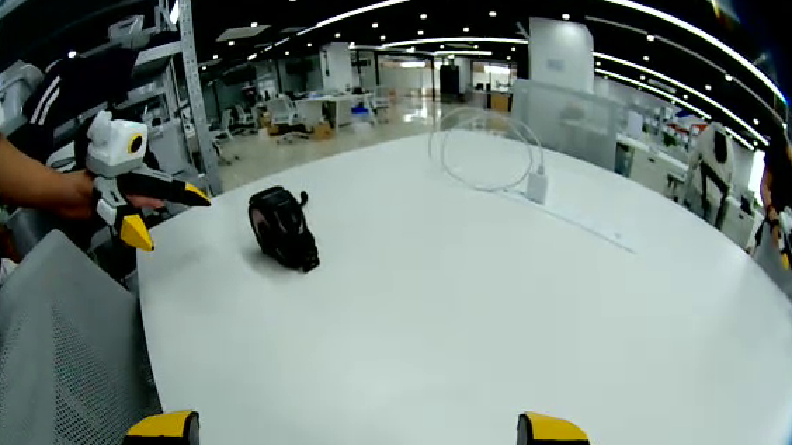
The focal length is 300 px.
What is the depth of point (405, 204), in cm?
45.4
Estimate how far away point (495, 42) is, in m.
4.192
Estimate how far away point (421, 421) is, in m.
0.182
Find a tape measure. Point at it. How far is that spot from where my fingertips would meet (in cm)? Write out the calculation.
Where the fingertips would meet: pixel (368, 404), depth ~ 12.5 cm
Tape measure: pixel (281, 226), depth ~ 32.0 cm
Ahead = object depth - fingertip depth = 32.0 - 12.5 = 19.5 cm
Right of the fingertips ~ -9.0 cm
Down from the fingertips ~ -10.8 cm
Total distance = sqrt(ahead**2 + right**2 + down**2) = sqrt(19.5**2 + (-9.0)**2 + (-10.8)**2) = 24.0 cm
